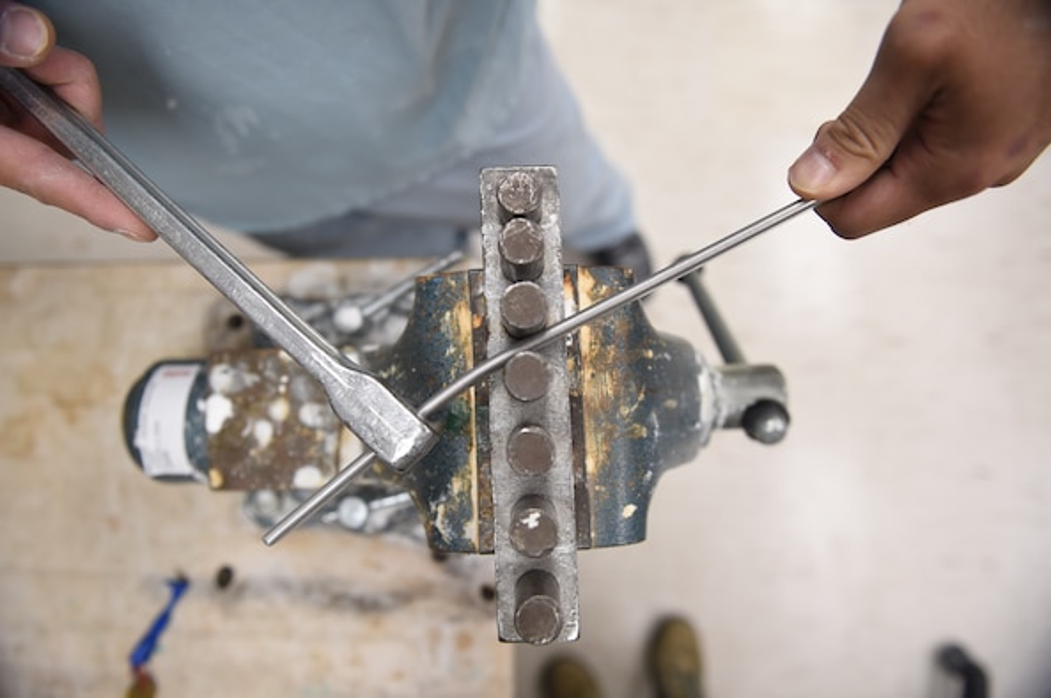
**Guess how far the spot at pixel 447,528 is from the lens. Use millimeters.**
Looks like 407 mm.

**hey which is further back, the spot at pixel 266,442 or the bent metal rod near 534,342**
The farther one is the spot at pixel 266,442.

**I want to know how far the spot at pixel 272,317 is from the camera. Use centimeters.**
37.9 cm from the camera.

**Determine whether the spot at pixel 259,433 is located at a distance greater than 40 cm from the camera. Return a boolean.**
True

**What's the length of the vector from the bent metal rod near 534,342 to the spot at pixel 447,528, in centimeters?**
Roughly 11.6 cm in a straight line.

